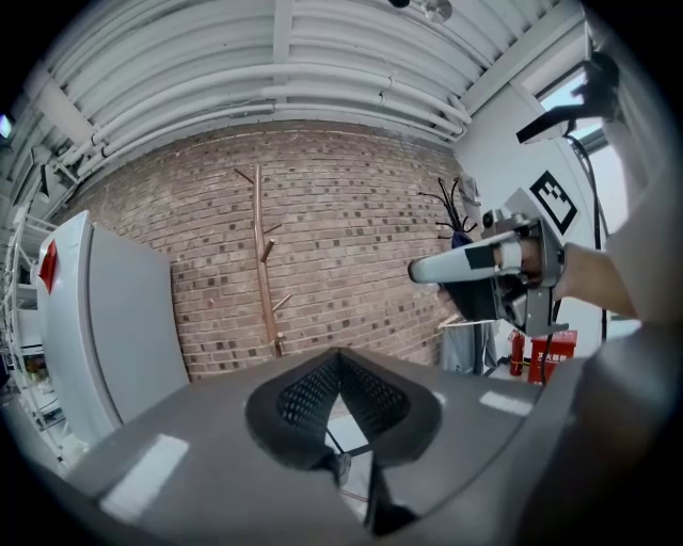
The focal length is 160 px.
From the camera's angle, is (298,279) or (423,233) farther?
(423,233)

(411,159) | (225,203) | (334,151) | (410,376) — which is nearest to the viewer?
(410,376)

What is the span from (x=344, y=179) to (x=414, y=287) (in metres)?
0.880

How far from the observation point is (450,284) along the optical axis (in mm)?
143

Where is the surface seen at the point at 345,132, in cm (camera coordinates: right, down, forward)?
(3.8, -116.0, 108.9)

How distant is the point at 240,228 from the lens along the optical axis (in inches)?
31.82

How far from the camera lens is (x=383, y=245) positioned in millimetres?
1012

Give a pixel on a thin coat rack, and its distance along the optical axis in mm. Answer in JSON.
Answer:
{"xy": [263, 267], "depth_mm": 503}

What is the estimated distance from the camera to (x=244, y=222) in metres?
0.818

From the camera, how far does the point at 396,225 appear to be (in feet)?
3.479

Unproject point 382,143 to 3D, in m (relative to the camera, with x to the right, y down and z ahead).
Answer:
(0.370, -1.138, 1.172)

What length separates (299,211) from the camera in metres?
0.903

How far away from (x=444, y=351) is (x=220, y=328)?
1.287 metres

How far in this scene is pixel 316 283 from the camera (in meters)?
0.877

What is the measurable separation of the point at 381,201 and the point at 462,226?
1.857 feet

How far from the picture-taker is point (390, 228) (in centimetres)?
104.4

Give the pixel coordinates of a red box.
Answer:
(543, 353)

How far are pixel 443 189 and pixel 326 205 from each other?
788 millimetres

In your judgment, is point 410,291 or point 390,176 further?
point 390,176
